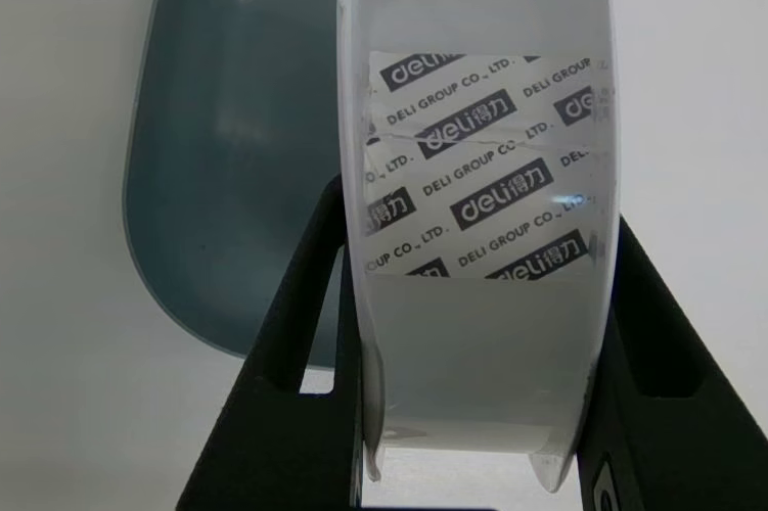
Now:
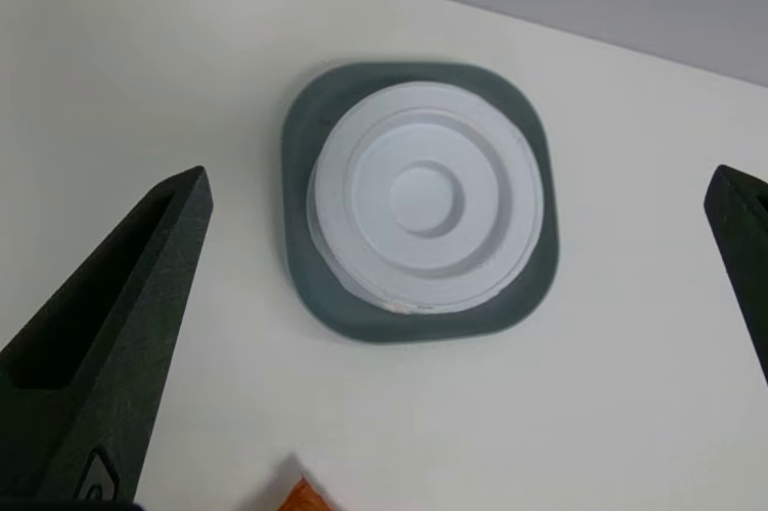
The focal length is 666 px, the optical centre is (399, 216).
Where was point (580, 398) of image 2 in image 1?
hidden
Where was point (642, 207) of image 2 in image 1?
[727, 132]
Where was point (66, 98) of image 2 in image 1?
out of view
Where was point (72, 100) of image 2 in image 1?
out of view
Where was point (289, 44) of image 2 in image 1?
out of view
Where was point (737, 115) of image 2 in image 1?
out of view
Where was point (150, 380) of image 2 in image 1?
on the gripper
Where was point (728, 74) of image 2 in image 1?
out of view
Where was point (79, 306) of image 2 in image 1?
on the gripper
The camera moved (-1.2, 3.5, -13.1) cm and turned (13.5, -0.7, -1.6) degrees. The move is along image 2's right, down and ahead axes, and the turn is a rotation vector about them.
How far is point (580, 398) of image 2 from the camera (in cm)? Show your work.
Same point in image 1: hidden, so can't triangulate
Estimated depth ≈ 34.7 cm
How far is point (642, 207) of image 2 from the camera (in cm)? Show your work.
Same point in image 1: (727, 132)
Lens distortion: small
Corrected for the turn = (727, 132) rotated by (-13.5, 0.7, 1.6) degrees = (737, 299)
Parallax in x = 737 - 642 = 95 px
Pixels from centre = 737 - 399 = 338 px
Depth = (focal length × move right - pixels from centre × move ahead) / parallax = (666 × (-1.2) - 338 × (-13.1)) / 95 = (-799.2 - (-4427.8)) / 95 = 3628.6 / 95 = 38.2 cm
